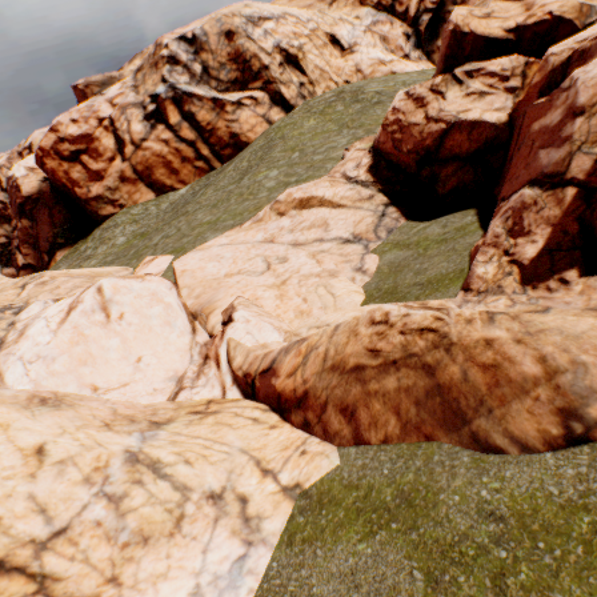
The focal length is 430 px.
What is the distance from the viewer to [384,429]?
697 cm

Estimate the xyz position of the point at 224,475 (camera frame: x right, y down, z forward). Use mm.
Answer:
(-1146, 2746, 7134)

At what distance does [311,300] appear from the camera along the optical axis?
1239cm

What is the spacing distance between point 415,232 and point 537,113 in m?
5.33

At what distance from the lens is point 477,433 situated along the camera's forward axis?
5875 mm

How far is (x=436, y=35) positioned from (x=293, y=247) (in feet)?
171

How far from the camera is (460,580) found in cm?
464

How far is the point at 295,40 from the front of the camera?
41.8 metres

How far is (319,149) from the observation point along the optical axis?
2701 cm

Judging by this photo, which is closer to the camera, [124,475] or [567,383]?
[567,383]

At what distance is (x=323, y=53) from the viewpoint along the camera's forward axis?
43.9 metres

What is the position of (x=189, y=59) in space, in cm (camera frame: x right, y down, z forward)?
(-1074, -2394, 4079)

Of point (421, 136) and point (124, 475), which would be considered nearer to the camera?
point (124, 475)

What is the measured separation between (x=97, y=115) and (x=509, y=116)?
4170cm

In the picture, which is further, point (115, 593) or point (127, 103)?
point (127, 103)

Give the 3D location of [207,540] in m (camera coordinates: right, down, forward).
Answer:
(-1.26, 3.35, 6.44)

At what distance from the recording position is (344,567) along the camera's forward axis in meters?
5.60

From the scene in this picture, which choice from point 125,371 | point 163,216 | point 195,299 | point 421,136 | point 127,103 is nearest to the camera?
point 125,371

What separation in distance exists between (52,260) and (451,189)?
149 ft

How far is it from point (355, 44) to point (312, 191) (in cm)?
4029

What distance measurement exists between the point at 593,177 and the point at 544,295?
2635mm

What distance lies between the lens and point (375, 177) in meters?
17.1

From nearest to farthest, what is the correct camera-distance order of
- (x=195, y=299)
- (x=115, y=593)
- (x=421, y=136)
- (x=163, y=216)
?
(x=115, y=593) → (x=195, y=299) → (x=421, y=136) → (x=163, y=216)
